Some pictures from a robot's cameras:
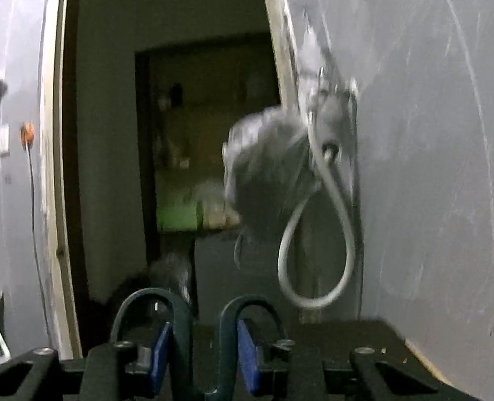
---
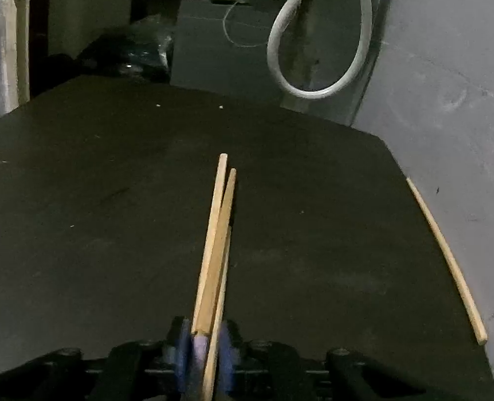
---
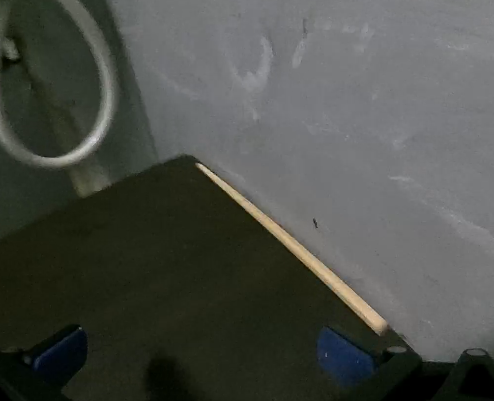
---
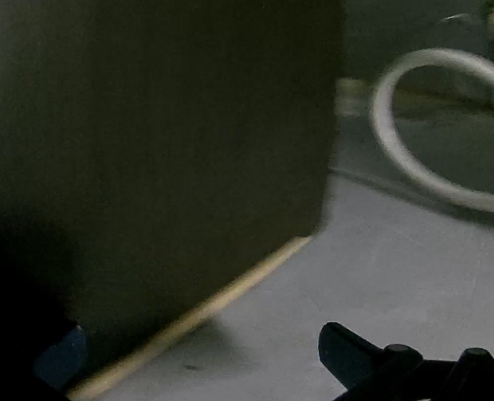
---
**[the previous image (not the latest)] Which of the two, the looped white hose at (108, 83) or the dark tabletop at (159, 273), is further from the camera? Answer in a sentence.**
Out of the looped white hose at (108, 83) and the dark tabletop at (159, 273), the one further from the camera is the looped white hose.

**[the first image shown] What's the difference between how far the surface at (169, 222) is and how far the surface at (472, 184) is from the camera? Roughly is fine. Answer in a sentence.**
From the camera, the surface at (169, 222) is more distant than the surface at (472, 184) by 179 cm.

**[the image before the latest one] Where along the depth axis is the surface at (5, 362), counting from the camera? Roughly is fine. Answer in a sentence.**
In camera coordinates, the surface at (5, 362) has a depth of 7 cm.

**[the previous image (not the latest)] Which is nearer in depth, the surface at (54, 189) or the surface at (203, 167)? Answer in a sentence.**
Between the surface at (54, 189) and the surface at (203, 167), the one closer to the camera is the surface at (203, 167).

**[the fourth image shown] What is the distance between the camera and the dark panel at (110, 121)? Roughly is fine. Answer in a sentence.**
The dark panel at (110, 121) has a depth from the camera of 12 cm.

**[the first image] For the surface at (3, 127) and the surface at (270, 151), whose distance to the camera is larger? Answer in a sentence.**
Of the surface at (3, 127) and the surface at (270, 151), the one with the larger depth is the surface at (3, 127).

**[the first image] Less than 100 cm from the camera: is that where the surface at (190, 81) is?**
No.

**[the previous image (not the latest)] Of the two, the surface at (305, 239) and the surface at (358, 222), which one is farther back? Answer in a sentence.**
Of the pair the surface at (305, 239) and the surface at (358, 222), the one farther out is the surface at (305, 239).

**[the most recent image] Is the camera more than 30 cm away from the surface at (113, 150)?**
No.

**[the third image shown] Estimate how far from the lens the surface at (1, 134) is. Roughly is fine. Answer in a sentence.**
The image puts the surface at (1, 134) at a depth of 37 cm.

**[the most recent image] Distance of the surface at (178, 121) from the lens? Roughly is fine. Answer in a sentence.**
The depth of the surface at (178, 121) is 15 cm.

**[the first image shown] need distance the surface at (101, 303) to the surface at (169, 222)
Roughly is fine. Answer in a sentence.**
In the real scene, the surface at (101, 303) and the surface at (169, 222) are separated by 63 cm, point to point.

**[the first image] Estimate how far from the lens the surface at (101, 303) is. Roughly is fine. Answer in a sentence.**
In camera coordinates, the surface at (101, 303) has a depth of 191 cm.

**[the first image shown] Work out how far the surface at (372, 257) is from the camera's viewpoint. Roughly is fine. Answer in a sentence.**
As far as I can tell, the surface at (372, 257) is 73 cm from the camera.

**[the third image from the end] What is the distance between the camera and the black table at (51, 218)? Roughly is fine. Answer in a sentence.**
The black table at (51, 218) sits 22 cm from the camera.

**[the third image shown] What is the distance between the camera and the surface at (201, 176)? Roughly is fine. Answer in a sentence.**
The surface at (201, 176) appears at a camera distance of 33 cm.

